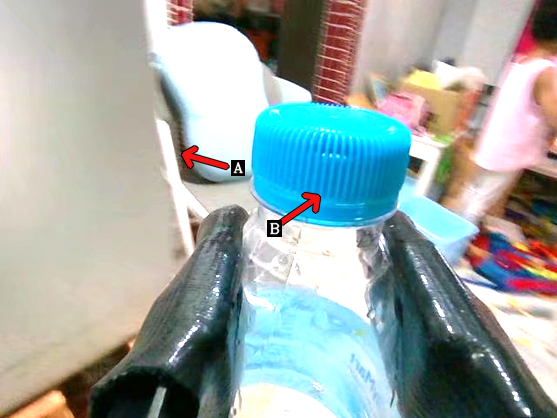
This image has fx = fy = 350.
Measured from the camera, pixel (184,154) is 986 mm away.
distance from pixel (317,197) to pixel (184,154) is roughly 971 mm
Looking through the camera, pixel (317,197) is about 65 mm away.
